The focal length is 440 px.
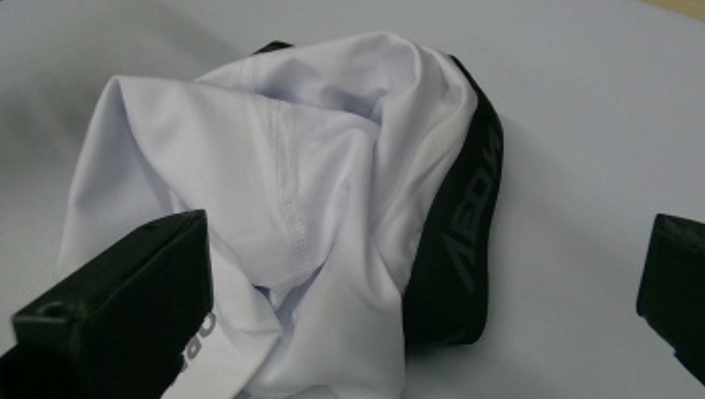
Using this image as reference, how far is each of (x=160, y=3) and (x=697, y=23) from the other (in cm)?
37.7

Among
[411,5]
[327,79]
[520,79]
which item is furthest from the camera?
[411,5]

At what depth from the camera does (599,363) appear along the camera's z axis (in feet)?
0.515

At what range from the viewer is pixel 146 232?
0.258 feet

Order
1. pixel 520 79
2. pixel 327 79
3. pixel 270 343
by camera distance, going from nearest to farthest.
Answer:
1. pixel 270 343
2. pixel 327 79
3. pixel 520 79

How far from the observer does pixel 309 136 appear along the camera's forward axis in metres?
0.172

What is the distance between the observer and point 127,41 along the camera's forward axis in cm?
33.6

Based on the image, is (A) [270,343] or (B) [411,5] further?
(B) [411,5]

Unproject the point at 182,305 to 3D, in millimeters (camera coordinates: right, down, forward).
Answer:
(-29, 18, 77)

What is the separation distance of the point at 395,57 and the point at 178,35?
21.8 cm

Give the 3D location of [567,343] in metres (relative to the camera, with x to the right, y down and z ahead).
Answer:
(0.082, 0.055, 0.163)

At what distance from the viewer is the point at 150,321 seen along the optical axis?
2.70 inches

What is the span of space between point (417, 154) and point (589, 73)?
5.21 inches

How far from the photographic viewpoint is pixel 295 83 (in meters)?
0.185

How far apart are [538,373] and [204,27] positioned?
0.311 meters

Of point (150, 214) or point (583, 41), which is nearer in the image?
point (150, 214)

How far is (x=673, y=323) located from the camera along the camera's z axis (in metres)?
0.077

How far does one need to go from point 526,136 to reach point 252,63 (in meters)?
0.137

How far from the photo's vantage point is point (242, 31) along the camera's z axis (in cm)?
31.4

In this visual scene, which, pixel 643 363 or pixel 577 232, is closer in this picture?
pixel 643 363

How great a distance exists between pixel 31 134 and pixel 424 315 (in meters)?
0.287

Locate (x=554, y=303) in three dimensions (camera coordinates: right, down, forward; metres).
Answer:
(0.082, 0.042, 0.172)

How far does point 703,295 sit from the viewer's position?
7.0 cm
